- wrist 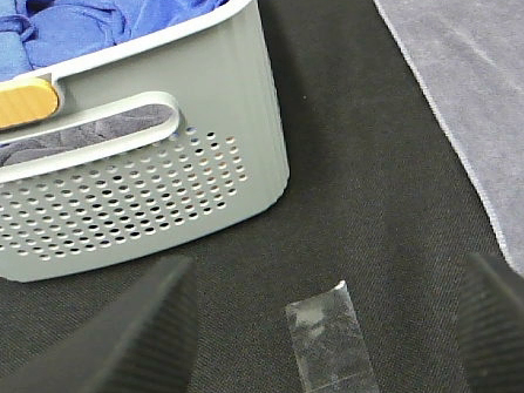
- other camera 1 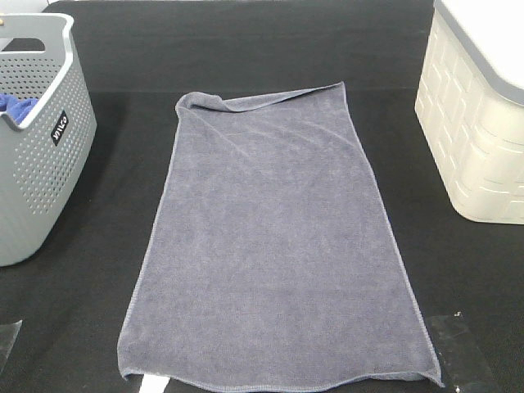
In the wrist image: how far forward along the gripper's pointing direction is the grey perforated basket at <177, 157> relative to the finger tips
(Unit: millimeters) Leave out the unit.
232
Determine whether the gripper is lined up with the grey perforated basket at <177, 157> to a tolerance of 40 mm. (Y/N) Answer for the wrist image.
N
